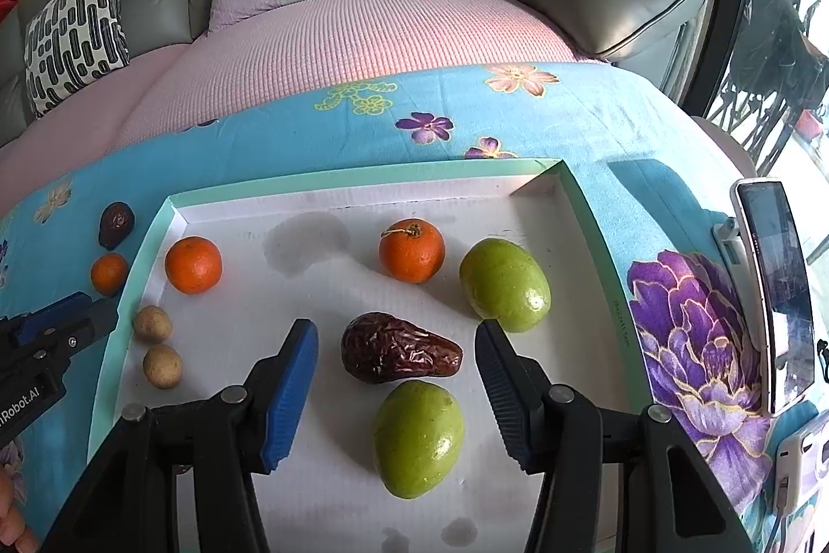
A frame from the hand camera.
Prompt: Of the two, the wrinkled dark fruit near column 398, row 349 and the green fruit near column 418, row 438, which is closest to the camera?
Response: green fruit

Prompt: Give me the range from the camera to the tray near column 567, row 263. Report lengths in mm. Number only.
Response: 195

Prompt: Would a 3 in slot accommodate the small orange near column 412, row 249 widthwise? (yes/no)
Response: Yes.

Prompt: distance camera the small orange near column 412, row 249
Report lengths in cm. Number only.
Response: 18.1

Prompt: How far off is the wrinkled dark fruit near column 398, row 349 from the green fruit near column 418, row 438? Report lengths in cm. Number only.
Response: 4.2

